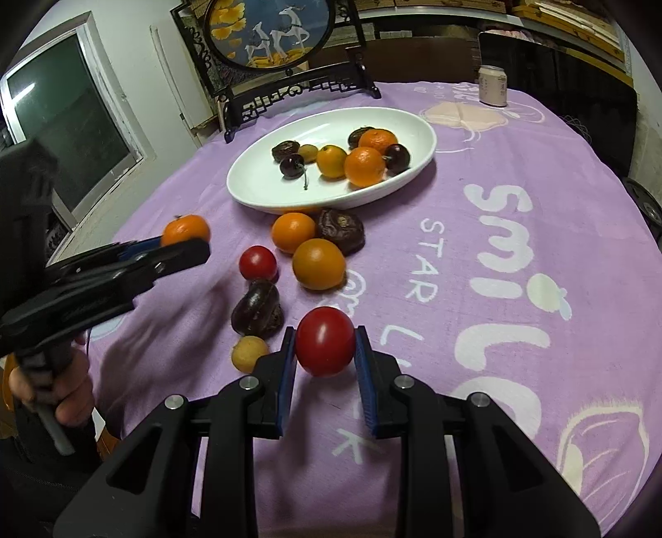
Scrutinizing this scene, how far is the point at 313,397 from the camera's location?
5.40 inches

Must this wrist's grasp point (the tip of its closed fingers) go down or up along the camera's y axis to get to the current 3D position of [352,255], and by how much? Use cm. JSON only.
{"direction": "up", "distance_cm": 4.8}

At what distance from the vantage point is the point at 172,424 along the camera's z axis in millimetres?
53

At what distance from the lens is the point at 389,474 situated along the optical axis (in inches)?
3.80

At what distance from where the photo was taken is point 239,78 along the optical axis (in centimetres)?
120.1

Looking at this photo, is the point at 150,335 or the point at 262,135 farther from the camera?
the point at 262,135

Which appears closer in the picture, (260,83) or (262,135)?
(262,135)

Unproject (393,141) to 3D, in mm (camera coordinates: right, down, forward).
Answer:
(71, -139, 244)

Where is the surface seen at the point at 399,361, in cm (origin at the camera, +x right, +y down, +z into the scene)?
(4.3, 5.4, 14.1)

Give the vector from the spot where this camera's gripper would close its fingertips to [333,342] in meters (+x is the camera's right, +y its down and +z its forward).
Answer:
(0.001, -0.006, -0.024)

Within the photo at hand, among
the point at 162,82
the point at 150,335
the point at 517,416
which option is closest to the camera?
the point at 517,416

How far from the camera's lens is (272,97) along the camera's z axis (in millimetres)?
528

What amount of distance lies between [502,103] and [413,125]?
1.030 feet

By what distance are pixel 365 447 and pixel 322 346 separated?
0.219ft

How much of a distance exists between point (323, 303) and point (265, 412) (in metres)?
0.116

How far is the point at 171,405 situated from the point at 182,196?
413 millimetres

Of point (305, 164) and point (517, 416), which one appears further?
point (305, 164)

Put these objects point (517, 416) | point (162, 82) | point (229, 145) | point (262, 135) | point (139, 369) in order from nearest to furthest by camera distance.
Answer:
point (517, 416)
point (139, 369)
point (262, 135)
point (229, 145)
point (162, 82)

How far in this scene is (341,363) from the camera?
0.106 meters

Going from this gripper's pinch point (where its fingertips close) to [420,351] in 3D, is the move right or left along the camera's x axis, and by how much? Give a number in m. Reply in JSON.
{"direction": "right", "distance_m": 0.054}

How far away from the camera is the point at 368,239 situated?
0.209 meters

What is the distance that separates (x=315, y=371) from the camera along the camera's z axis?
107 mm

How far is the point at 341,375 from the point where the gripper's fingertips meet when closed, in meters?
0.031

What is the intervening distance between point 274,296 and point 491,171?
260mm

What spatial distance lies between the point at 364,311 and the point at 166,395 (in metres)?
0.167

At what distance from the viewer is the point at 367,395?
0.077 meters

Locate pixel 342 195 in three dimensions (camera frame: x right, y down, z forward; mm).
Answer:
(12, -59, 197)
